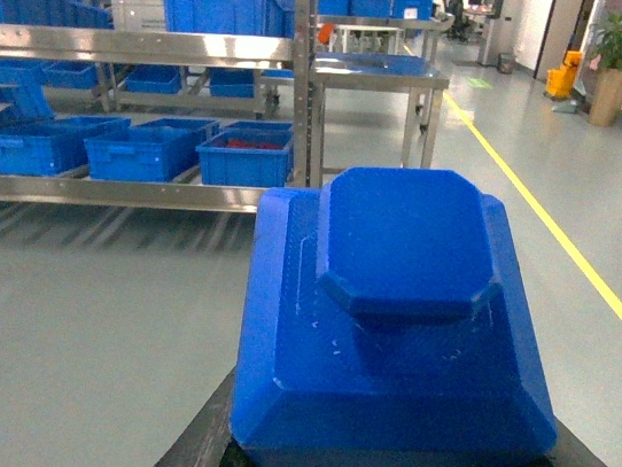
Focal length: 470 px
**Measure how far pixel column 279, row 177 and pixel column 273, row 45 are from each other. (Unit: inches) No need to be exact. Number only.**
19

**Please tell me the depth of pixel column 360, row 173 as seen from the camera. (Unit: inches) No need to be exact. Number only.**
3

**what depth is pixel column 273, row 45 at
(Unit: inches) No need to be exact. Number only.**
63

**How far is pixel column 277, row 320 from pixel column 360, row 173 (inches)? No need to be exact. Number only.**
1

**Is it the case that pixel column 250, row 449 is closer to the camera than pixel column 279, row 177?**
yes

